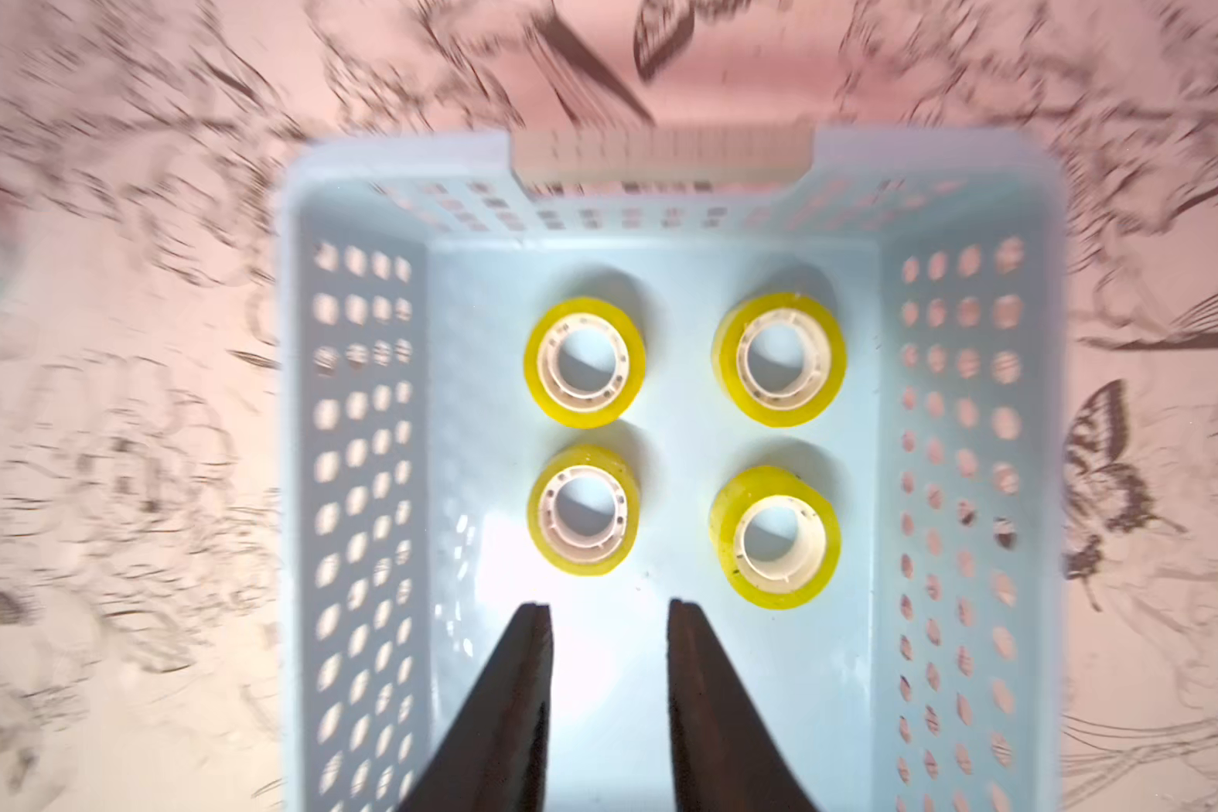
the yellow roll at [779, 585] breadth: 48 millimeters.
